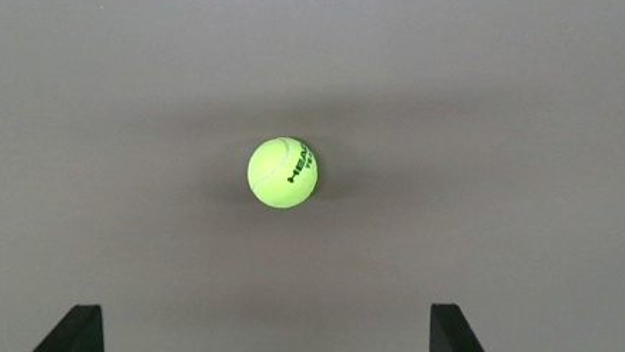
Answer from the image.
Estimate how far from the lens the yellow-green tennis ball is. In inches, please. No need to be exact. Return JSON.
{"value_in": 19}

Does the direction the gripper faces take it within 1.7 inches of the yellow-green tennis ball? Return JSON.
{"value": true}

